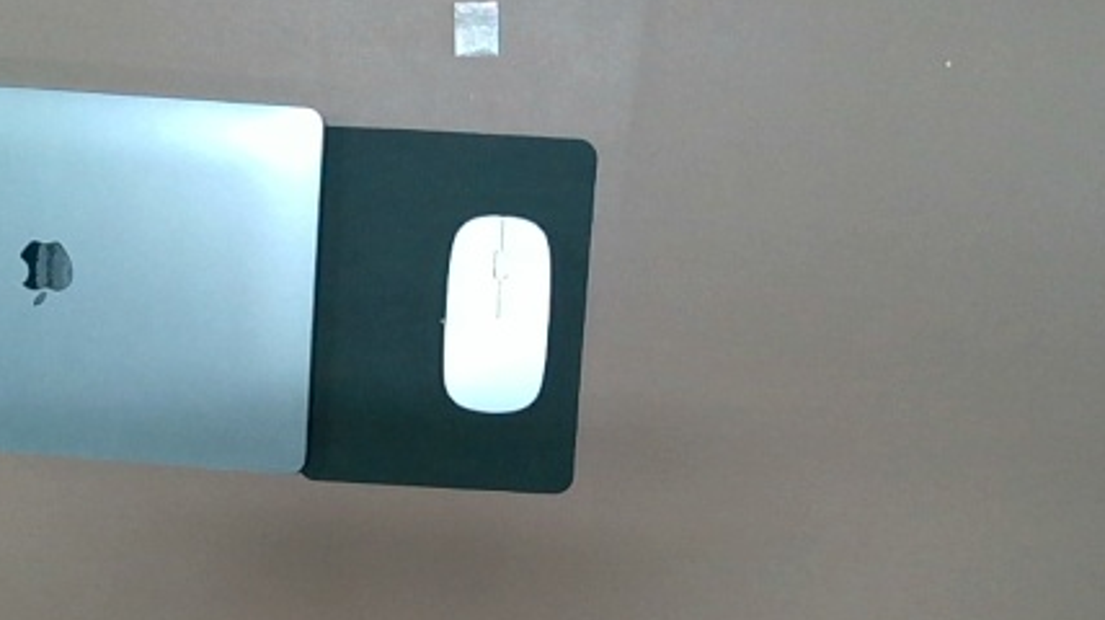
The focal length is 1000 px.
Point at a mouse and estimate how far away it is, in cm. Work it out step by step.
Position in the image: (496, 326)
Endpoints: (490, 413), (504, 214)
Span in pixels = √((504 - 490)² + (413 - 214)²) = 199 px
True span ≈ 11.5 cm
Distance from the camera = focal length · true span / span in pixels = 1000 · 11.5 / 199 = 57.8 cm
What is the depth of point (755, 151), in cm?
56.0
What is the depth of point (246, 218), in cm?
55.6
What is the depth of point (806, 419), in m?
0.58
